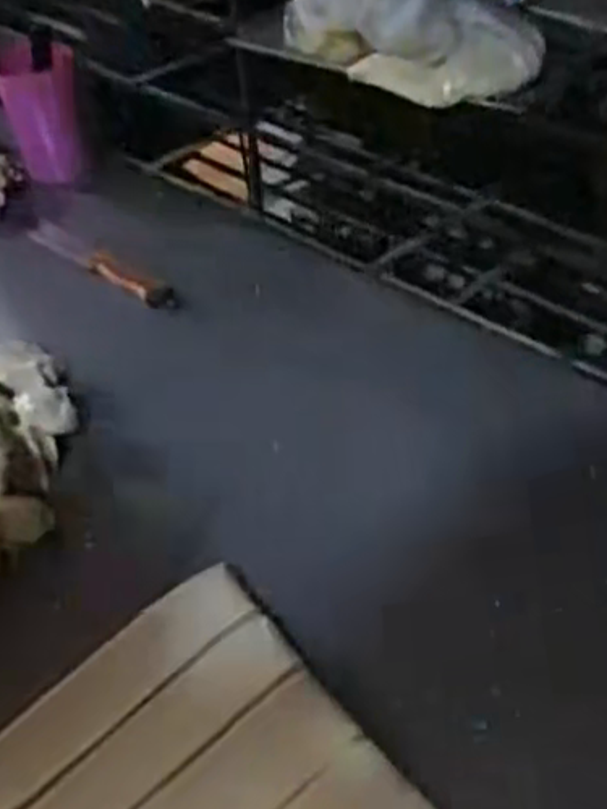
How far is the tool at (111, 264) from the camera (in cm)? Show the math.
Edges: (32, 227), (175, 304)
Physical size across the line of sight ≈ 16.6 cm
Size in pixels = √((175 − 32)² + (304 − 227)²) = 162 px
Focal length ≈ 1040 px
Depth = focal length × physical size / size in pixels = 1040 × 16.6 / 162 = 106.6 cm
